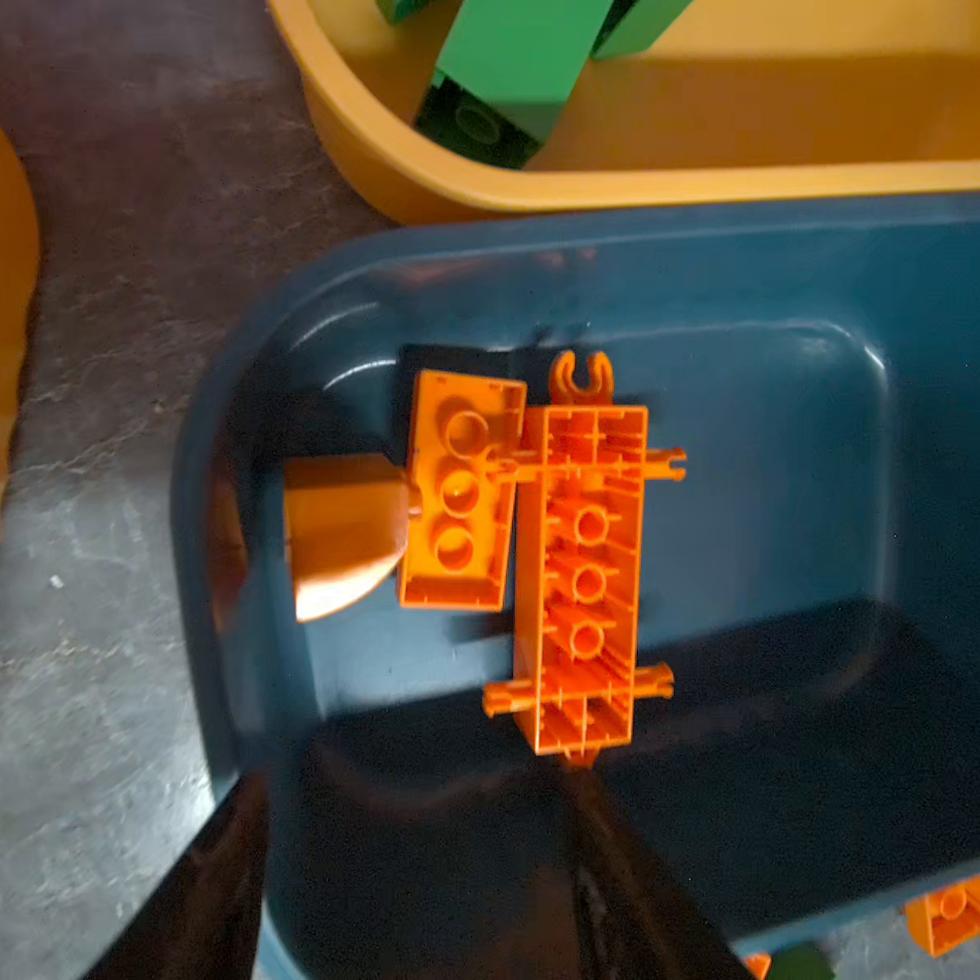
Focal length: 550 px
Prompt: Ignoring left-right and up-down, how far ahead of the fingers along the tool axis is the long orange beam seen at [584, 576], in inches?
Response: Approximately 3 in.

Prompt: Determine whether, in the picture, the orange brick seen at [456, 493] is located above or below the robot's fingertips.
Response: Above.

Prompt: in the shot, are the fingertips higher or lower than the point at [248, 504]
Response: Lower.

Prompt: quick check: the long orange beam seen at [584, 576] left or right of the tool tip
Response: Right.

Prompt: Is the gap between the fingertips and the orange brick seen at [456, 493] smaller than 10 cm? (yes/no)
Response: Yes.

